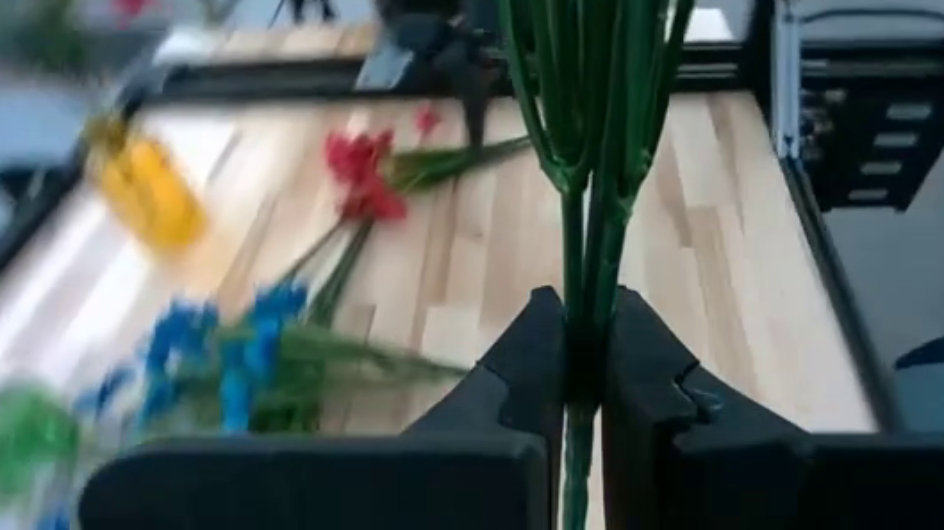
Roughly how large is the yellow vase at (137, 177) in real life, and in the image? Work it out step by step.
Real size ≈ 13.2 cm
Edges: (101, 119), (181, 248)
Apparent size = √((181 − 101)² + (248 − 119)²) = 152 px
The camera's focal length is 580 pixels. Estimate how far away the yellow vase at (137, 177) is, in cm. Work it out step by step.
Depth = focal length × real size / apparent size = 580 × 13.2 / 152 = 50.4 cm
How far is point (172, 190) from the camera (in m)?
0.52
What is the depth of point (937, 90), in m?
0.61
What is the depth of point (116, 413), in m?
0.41
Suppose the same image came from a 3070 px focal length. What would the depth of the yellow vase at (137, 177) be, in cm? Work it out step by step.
Depth = focal length × real size / apparent size = 3070 × 13.2 / 152 = 266.6 cm
